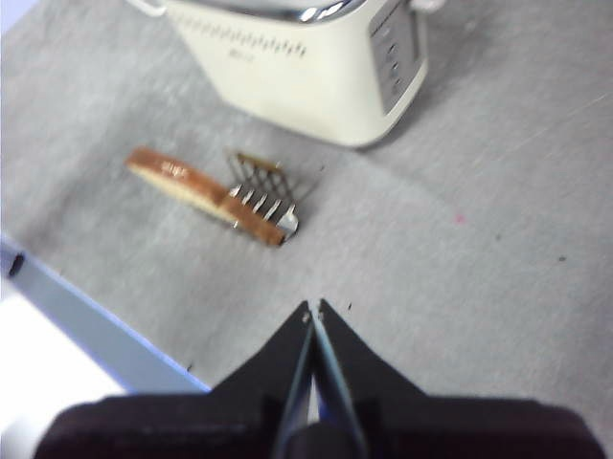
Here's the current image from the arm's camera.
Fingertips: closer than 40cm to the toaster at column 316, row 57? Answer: yes
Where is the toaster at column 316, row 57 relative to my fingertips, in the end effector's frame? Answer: It's 2mm right, 74mm up and 277mm forward.
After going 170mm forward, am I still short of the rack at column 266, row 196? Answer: yes
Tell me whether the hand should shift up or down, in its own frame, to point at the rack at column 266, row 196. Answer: In the end effector's frame, the vertical direction toward the rack at column 266, row 196 is down.
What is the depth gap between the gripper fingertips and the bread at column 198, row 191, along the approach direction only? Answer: Roughly 226mm ahead of the tips.
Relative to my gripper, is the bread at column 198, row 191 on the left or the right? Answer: Hmm, left.
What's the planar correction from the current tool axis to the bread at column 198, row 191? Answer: It's 92mm left and 25mm down in the gripper's frame.
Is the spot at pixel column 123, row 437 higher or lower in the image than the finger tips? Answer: In the image, the spot at pixel column 123, row 437 appears lower than the finger tips.
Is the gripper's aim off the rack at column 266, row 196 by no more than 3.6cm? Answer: no
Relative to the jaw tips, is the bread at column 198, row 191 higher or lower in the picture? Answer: In the picture, the bread at column 198, row 191 appears higher than the jaw tips.
